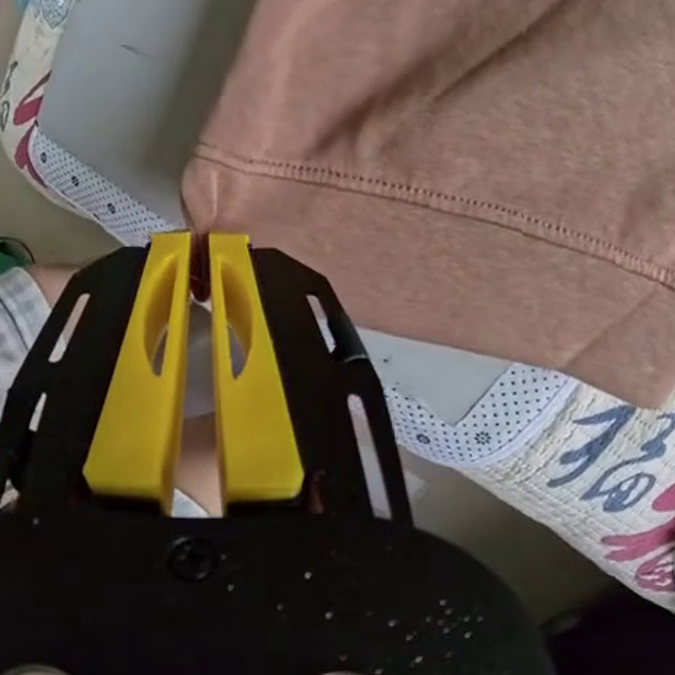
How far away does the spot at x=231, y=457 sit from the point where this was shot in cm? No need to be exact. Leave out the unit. 7
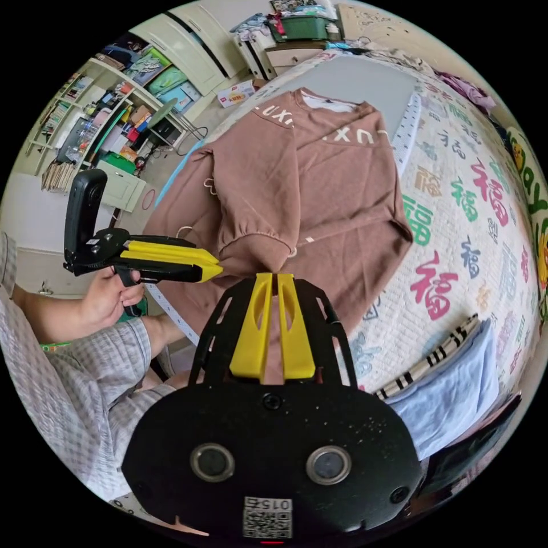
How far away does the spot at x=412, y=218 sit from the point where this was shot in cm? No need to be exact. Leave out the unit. 29
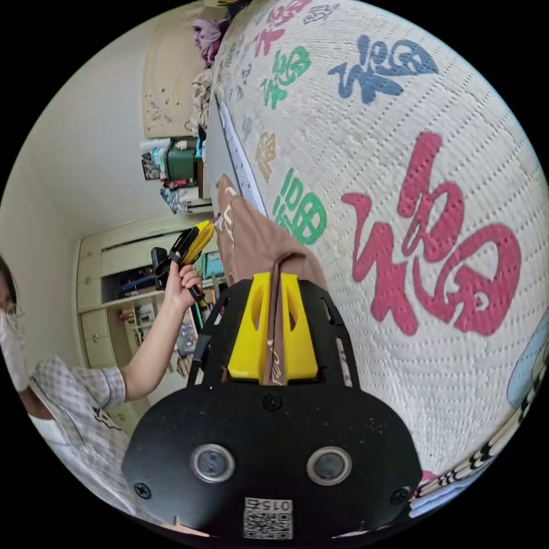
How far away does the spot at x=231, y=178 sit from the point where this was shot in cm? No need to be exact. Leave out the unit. 43
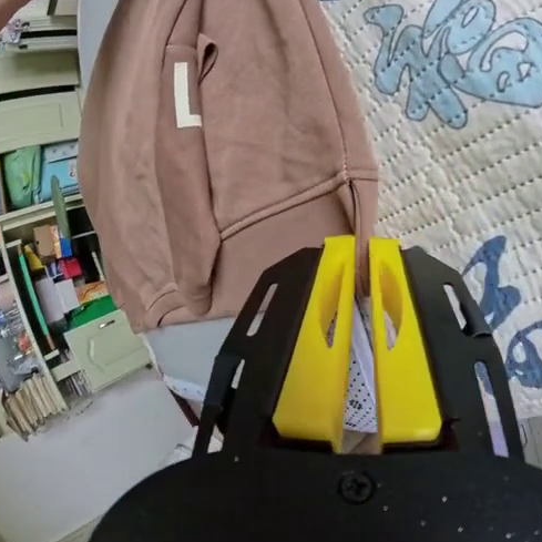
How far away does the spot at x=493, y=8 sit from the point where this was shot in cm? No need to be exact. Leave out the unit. 10
